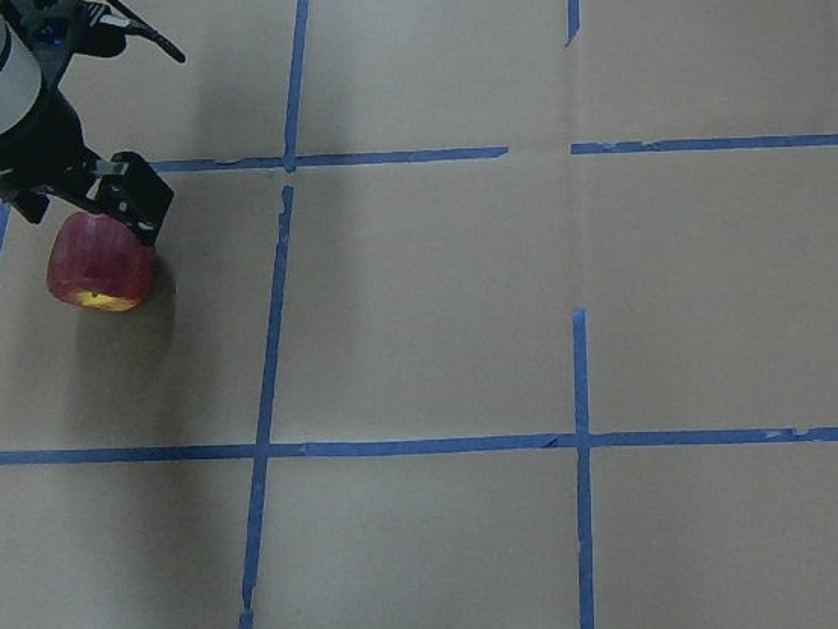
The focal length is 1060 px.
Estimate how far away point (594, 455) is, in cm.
77.8
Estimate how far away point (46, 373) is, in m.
0.829
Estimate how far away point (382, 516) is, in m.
0.769
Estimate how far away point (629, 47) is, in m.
0.922
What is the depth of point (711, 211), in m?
0.858
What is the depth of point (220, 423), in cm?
80.4
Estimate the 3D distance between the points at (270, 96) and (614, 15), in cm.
30.9
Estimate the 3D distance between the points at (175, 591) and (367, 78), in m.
0.430
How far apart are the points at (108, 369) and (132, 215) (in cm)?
15.9
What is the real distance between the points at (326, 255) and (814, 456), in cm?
40.9
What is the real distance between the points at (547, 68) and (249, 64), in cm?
26.6
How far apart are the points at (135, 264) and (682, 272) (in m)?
0.423
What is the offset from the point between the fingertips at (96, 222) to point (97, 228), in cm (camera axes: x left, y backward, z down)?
0.1, -0.5, 0.5
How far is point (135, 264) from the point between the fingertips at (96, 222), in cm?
4.4
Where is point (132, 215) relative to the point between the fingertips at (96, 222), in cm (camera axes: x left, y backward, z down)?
-4.9, 5.4, -0.7
